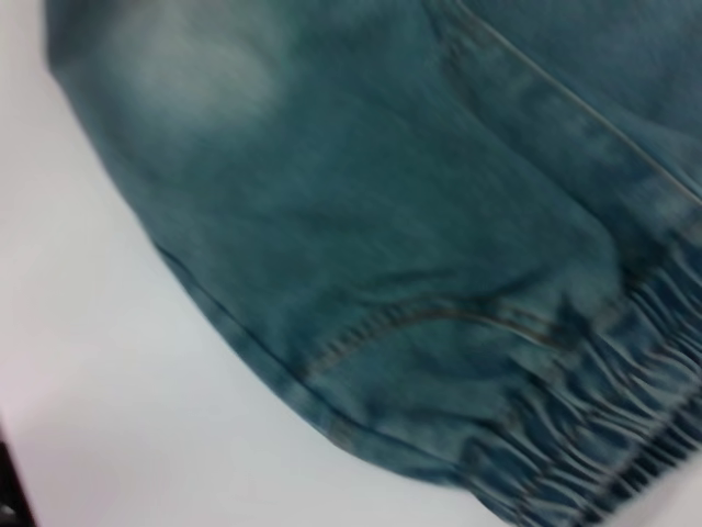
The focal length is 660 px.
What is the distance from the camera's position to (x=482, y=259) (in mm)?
285

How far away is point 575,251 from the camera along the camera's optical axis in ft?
0.894

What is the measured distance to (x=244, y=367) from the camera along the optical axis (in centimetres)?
30.5

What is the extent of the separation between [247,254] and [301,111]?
0.271ft

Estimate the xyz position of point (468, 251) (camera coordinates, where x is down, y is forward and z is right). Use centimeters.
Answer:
(-0.6, 28.8, 4.8)

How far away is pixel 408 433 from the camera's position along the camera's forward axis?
0.878ft

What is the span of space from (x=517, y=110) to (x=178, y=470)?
22.2 centimetres

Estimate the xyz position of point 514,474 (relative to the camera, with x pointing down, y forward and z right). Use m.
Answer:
(0.078, 0.249, 0.058)

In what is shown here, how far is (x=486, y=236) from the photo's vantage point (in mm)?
288

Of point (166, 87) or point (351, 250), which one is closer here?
point (351, 250)

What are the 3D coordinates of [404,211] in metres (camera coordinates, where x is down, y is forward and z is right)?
(-0.025, 0.305, 0.021)

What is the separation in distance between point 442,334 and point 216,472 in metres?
0.116

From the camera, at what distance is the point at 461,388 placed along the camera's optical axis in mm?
268

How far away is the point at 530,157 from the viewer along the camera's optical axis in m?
0.294

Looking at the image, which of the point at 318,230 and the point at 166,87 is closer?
the point at 318,230

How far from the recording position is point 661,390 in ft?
0.792

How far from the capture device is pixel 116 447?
31.1cm

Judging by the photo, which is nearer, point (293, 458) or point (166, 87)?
point (293, 458)

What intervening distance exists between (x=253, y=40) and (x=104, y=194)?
0.119m

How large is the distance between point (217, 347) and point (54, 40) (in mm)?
248

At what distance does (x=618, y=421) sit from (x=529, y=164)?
0.376ft
